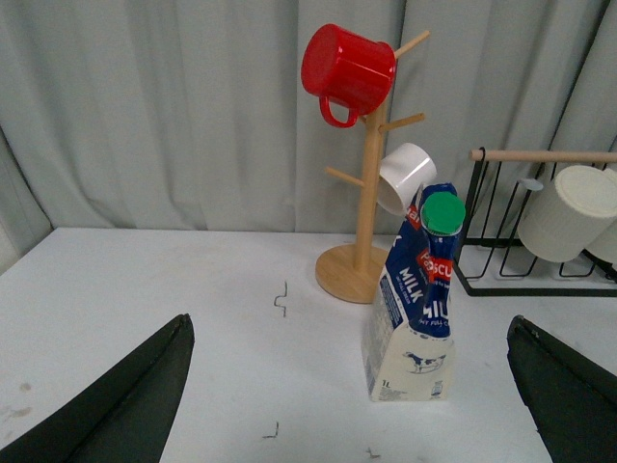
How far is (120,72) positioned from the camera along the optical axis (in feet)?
1.554

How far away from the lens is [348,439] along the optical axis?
34.1 centimetres

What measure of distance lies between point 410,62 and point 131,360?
1.581 feet

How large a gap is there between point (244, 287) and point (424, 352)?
275 millimetres

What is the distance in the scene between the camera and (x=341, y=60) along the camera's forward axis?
1.135ft

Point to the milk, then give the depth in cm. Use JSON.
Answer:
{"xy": [415, 298], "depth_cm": 32.4}

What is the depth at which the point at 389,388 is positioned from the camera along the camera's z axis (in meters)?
0.357

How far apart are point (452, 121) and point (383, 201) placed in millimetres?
140

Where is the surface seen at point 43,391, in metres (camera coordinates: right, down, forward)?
(-0.262, 0.152, 0.377)

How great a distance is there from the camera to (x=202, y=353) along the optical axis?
1.385ft

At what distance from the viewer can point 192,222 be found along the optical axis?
0.632 meters

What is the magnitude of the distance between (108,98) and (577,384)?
56.0 centimetres

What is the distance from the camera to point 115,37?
450 mm

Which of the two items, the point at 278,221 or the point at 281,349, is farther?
the point at 278,221

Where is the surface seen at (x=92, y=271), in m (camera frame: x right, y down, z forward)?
(-0.309, 0.048, 0.545)

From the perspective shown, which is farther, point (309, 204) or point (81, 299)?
point (309, 204)

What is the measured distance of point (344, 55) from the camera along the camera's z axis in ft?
1.134

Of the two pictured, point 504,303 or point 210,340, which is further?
point 504,303
